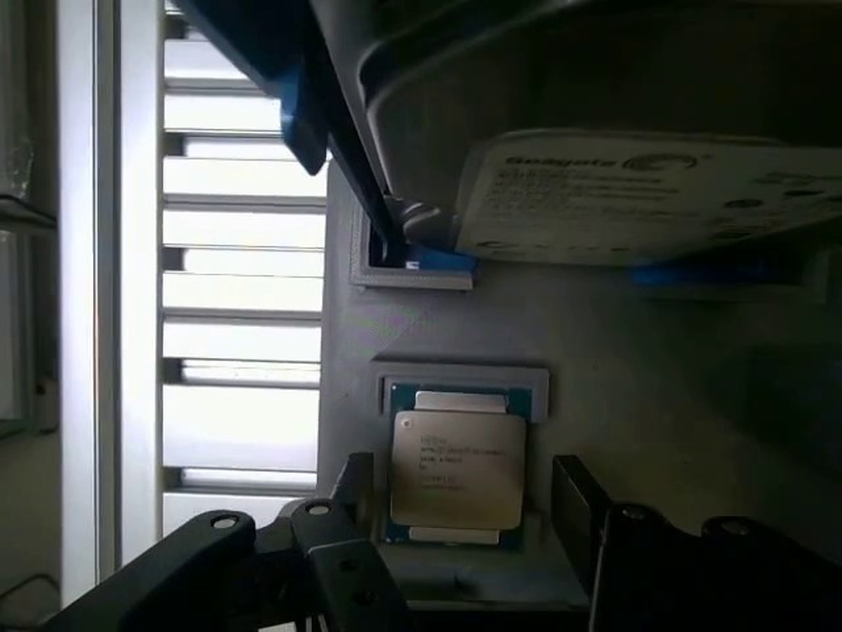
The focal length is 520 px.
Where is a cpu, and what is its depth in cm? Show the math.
Pixel: (458, 468)
Opposite edges: (454, 544), (461, 389)
Size in pixels = √((461 - 454)² + (544 - 389)²) = 155 px
Real size ≈ 5.0 cm
Depth = focal length · real size / size in pixels = 520 · 5.0 / 155 = 16.8 cm
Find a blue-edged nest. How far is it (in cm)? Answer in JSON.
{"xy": [463, 390], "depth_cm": 16.6}
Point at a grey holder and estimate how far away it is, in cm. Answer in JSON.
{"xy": [540, 393], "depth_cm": 16.4}
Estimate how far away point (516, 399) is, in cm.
16.5
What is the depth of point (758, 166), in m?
0.06
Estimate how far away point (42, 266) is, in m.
0.98
